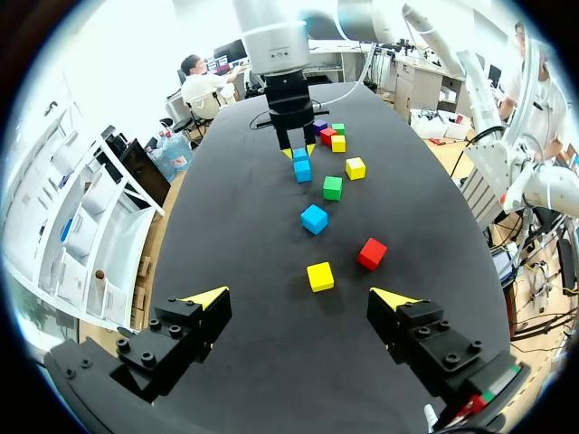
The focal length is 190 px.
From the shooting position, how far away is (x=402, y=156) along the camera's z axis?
1.256 feet

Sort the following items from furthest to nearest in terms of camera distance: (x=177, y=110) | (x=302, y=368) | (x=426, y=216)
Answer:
(x=177, y=110), (x=426, y=216), (x=302, y=368)

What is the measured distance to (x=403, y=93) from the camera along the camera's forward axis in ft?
5.035

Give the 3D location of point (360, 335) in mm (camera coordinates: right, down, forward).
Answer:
(83, 153, 213)

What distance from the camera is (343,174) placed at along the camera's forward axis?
37.5cm

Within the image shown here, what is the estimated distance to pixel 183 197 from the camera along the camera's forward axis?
1.397 feet

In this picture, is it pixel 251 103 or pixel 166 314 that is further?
pixel 251 103

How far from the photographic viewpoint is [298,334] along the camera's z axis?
229 mm

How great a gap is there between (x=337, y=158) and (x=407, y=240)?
234 millimetres

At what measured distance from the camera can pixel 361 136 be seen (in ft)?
1.459

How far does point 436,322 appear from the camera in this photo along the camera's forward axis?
2.49 inches

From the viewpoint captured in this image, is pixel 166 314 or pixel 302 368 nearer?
pixel 166 314

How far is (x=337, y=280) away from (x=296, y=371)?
145 millimetres

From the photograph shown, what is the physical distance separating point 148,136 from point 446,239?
2.836 m

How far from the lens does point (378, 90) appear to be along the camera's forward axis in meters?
2.040

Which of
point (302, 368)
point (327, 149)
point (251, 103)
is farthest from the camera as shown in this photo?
point (251, 103)

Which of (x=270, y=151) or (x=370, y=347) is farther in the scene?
(x=270, y=151)

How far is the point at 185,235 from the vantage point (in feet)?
1.163

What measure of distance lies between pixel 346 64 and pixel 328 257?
117.03 inches

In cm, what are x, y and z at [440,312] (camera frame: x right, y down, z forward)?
(6.7, 4.3, 6.4)

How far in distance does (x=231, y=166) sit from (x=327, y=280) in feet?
1.217

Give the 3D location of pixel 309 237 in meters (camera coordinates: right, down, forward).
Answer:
(0.019, 0.026, 0.310)

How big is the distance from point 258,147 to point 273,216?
24.1cm
